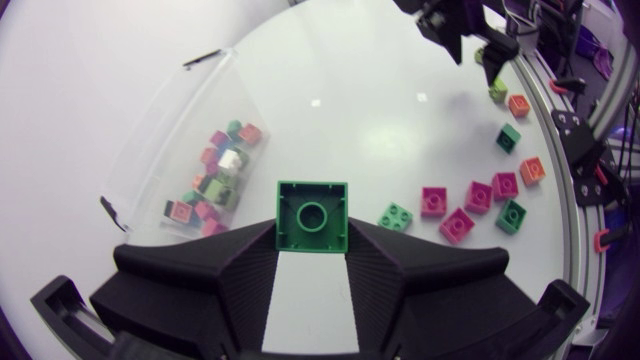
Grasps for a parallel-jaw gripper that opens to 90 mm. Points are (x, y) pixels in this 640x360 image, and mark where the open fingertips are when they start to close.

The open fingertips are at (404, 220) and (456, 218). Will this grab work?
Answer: No

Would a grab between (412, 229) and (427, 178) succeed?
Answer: Yes

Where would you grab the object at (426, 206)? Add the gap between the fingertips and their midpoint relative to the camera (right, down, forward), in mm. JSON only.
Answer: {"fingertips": [[408, 214], [456, 200]], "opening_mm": 67, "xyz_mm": [150, 54, 245]}

